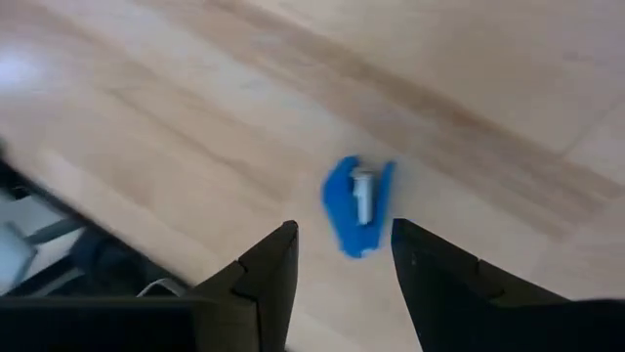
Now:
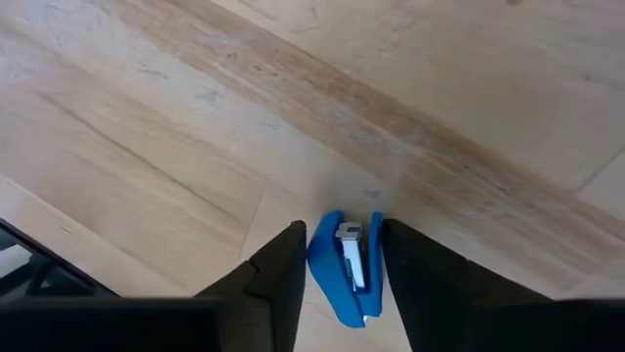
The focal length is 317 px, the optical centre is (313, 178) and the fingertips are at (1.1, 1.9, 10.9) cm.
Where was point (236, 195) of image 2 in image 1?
[273, 169]
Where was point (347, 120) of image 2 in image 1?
[370, 101]
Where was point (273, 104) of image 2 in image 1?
[307, 89]
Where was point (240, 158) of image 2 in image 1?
[277, 137]
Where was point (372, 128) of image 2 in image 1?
[391, 107]
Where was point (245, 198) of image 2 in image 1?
[281, 172]
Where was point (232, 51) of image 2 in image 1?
[274, 47]
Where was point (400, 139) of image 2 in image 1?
[415, 115]
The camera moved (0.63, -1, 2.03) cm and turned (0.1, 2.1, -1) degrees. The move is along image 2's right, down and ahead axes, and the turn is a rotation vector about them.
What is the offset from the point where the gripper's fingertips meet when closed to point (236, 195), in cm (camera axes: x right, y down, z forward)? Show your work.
Same point in image 1: (273, 169)
Lens distortion: small
With the camera's turn undone = (273, 169) rotated by (-0.1, -2.1, 1) degrees = (261, 169)
Shift in y = 169 − 195 = -26 px
Pixels from centre = 169 − 178 = -9 px
Depth = (focal length × move down − pixels from centre × move ahead) / shift = (317 × (-1) − (-9) × 2.03) / (-26) = (-317 − (-18.27)) / (-26) = -298.73 / (-26) = 11.5 cm
Right of the camera = (x − centre x) × depth / focal length = (236 − 313) × 11.5 / 317 = -2.8 cm
Down from the camera = (y − centre y) × depth / focal length = (195 − 178) × 11.5 / 317 = 0.6 cm
Offset = (right, down, depth) − fingertips = (-2.8, 0.6, 11.5) − (1.1, 1.9, 10.9) = (-3.9, -1.3, 0.6) cm
Between the fingers? maybe
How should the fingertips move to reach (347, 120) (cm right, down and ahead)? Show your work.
Same point in image 1: (370, 101)
Lens distortion: small
With the camera's turn undone = (370, 101) rotated by (-0.1, -2.1, 1) degrees = (359, 103)
Shift in y = 103 − 120 = -17 px
Pixels from centre = 103 − 178 = -75 px
Depth = (focal length × move down − pixels from centre × move ahead) / shift = (317 × (-1) − (-75) × 2.03) / (-17) = (-317 − (-152.25)) / (-17) = -164.75 / (-17) = 9.7 cm
Right of the camera = (x − centre x) × depth / focal length = (347 − 313) × 9.7 / 317 = 1.0 cm
Down from the camera = (y − centre y) × depth / focal length = (120 − 178) × 9.7 / 317 = -1.8 cm
Offset = (right, down, depth) − fingertips = (1.0, -1.8, 9.7) − (1.1, 1.9, 10.9) = (-0.1, -3.7, -1.2) cm
Between the fingers? no
